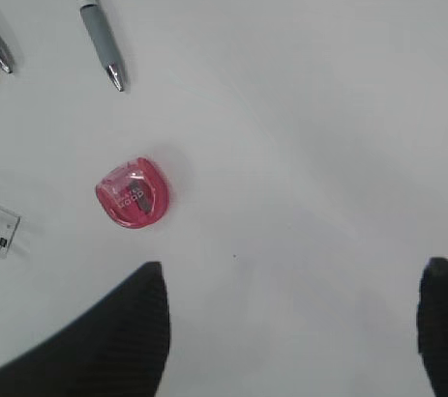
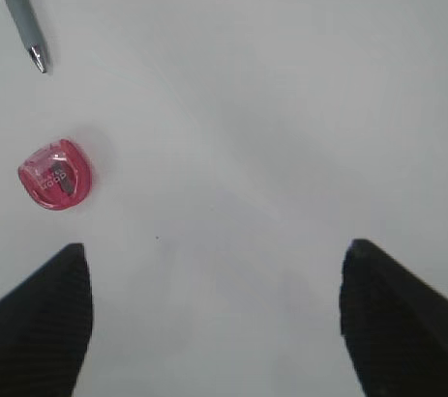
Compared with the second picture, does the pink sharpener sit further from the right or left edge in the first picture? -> left
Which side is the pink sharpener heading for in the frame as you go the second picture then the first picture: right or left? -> right
